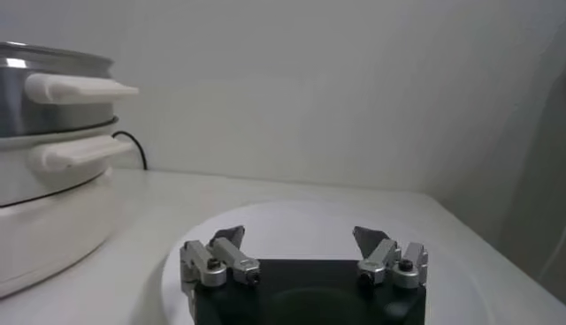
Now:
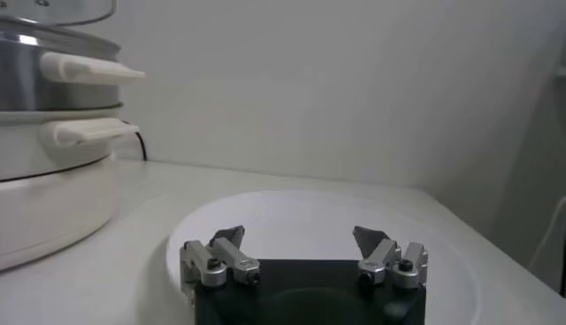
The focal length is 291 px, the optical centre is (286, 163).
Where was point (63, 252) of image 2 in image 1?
[57, 275]
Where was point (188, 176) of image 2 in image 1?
[188, 185]
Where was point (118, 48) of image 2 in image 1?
[111, 62]
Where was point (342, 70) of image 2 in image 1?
[344, 74]
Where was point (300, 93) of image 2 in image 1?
[300, 98]
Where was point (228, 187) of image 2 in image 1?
[229, 197]
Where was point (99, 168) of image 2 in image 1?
[94, 187]
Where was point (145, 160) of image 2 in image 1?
[145, 169]
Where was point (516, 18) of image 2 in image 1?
[523, 17]
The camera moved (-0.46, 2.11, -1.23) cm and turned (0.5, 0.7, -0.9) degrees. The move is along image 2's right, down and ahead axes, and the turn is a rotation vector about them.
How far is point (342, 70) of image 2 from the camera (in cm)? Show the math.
In image 1: (344, 74)
Lens distortion: small
Corrected for the turn = (344, 74) rotated by (-0.5, -0.7, 0.9) degrees = (342, 78)
Shift in y = 78 - 70 = 8 px, too small to triangulate
Depth ~ 60.5 cm
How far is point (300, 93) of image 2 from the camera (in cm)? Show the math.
In image 1: (300, 98)
Lens distortion: small
Corrected for the turn = (300, 98) rotated by (-0.5, -0.7, 0.9) degrees = (297, 101)
Shift in y = 101 - 93 = 8 px, too small to triangulate
Depth ~ 61.9 cm
